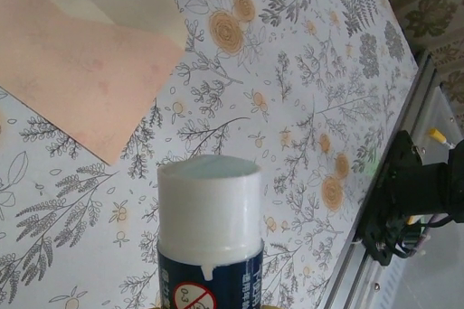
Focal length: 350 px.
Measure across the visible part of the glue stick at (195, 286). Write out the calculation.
Real size: about 2.3 cm
Edges: (160, 286), (260, 286)
Apparent size = 260 - 160 = 100 px
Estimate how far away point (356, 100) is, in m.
0.441
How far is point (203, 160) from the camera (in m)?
0.083
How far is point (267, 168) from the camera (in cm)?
32.9
